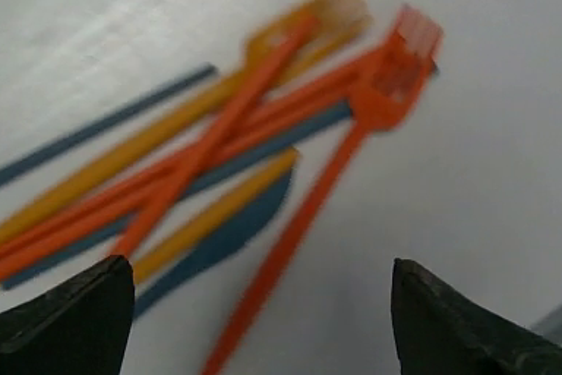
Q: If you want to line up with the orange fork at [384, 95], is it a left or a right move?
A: right
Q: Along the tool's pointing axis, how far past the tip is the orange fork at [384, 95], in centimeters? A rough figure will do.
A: 8
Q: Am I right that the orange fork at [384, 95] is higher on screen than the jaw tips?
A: yes
